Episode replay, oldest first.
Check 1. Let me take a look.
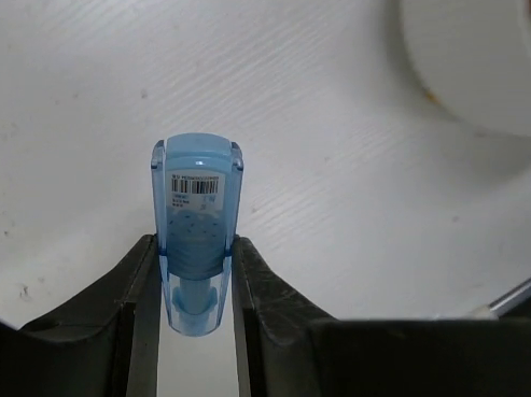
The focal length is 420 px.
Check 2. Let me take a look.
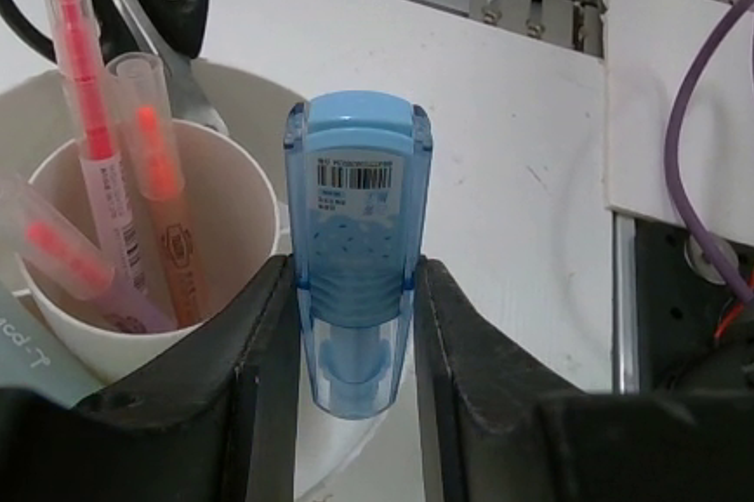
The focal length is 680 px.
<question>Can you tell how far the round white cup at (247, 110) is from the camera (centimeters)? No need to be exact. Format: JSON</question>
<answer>{"result_cm": 23}</answer>
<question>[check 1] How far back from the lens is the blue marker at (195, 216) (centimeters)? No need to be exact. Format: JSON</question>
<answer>{"result_cm": 12}</answer>
